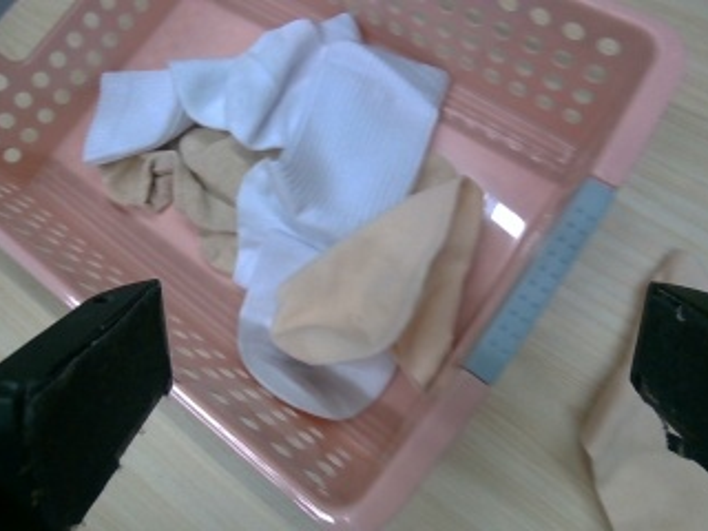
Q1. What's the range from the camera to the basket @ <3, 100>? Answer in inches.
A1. 10.2 inches

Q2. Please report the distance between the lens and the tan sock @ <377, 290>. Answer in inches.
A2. 8.5 inches

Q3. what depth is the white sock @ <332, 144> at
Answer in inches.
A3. 9.7 inches

